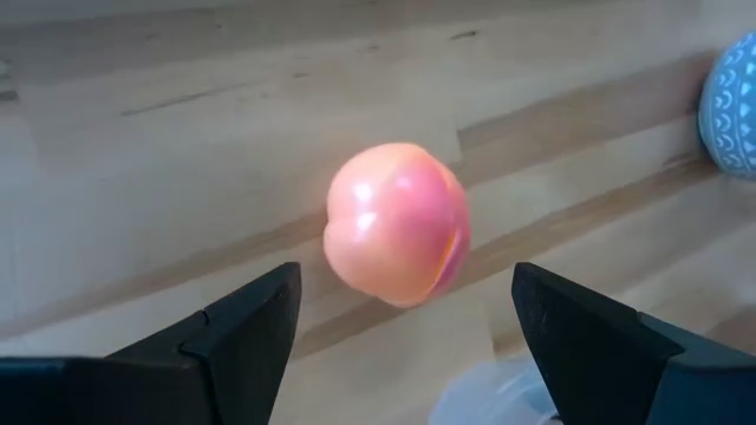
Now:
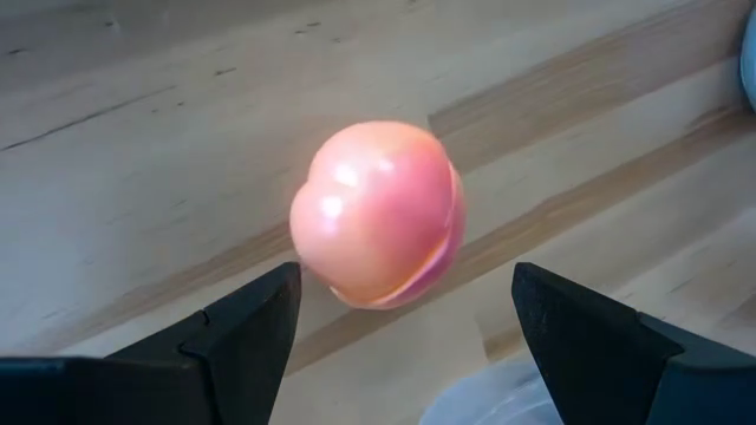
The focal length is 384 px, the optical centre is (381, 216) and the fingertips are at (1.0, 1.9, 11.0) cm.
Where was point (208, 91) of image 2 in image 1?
[283, 90]
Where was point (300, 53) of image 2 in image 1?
[362, 68]
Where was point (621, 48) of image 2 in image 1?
[608, 96]
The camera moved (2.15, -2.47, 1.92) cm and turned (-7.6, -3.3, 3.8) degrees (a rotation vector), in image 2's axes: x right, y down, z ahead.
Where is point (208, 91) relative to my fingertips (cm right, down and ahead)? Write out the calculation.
Match in image 1: (283, 90)
Lens distortion: small
Without the rotation = (283, 90) rotated by (7.6, 3.3, -3.8) degrees = (292, 39)
Parallax in x = 292 − 208 = 84 px
Pixels from centre = 292 − 381 = -89 px
Depth = (focal length × move right − pixels from centre × move ahead) ÷ parallax = (384 × 2.15 − (-89) × 1.92) ÷ 84 = (825.6 − (-170.88)) ÷ 84 = 996.48 ÷ 84 = 11.9 cm
Right of the camera = (x − centre x) × depth ÷ focal length = (208 − 381) × 11.9 ÷ 384 = -5.4 cm
Down from the camera = (y − centre y) × depth ÷ focal length = (91 − 216) × 11.9 ÷ 384 = -3.9 cm
From the fingertips = (right, down, depth) − fingertips = (-5.4, -3.9, 11.9) − (1.0, 1.9, 11.0) = (-6.4, -5.8, 0.9) cm
Between the fingers? no
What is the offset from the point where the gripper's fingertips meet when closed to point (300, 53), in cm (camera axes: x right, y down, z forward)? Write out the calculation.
Match in image 1: (362, 68)
Lens distortion: small
Without the rotation = (362, 68) rotated by (7.6, 3.3, -3.8) degrees = (372, 7)
Parallax in x = 372 − 300 = 72 px
Pixels from centre = 372 − 381 = -9 px
Depth = (focal length × move right − pixels from centre × move ahead) ÷ parallax = (384 × 2.15 − (-9) × 1.92) ÷ 72 = (825.6 − (-17.28)) ÷ 72 = 842.88 ÷ 72 = 11.7 cm
Right of the camera = (x − centre x) × depth ÷ focal length = (300 − 381) × 11.7 ÷ 384 = -2.5 cm
Down from the camera = (y − centre y) × depth ÷ focal length = (53 − 216) × 11.7 ÷ 384 = -5.0 cm
From the fingertips = (right, down, depth) − fingertips = (-2.5, -5.0, 11.7) − (1.0, 1.9, 11.0) = (-3.5, -6.9, 0.7) cm
Between the fingers? no
